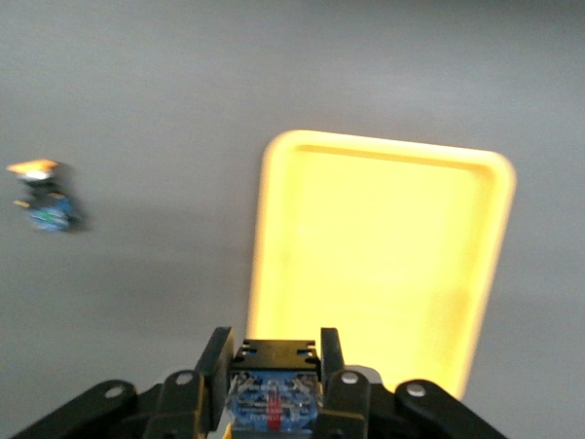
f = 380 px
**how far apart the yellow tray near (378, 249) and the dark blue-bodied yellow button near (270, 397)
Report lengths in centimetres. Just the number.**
32.8

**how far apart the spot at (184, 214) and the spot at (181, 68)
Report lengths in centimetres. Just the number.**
16.1

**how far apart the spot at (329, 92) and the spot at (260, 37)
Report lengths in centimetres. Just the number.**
9.3

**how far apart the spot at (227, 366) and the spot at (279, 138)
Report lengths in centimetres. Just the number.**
31.0

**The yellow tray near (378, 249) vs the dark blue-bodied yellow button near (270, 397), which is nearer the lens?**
dark blue-bodied yellow button

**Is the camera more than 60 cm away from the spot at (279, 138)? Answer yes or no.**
No.

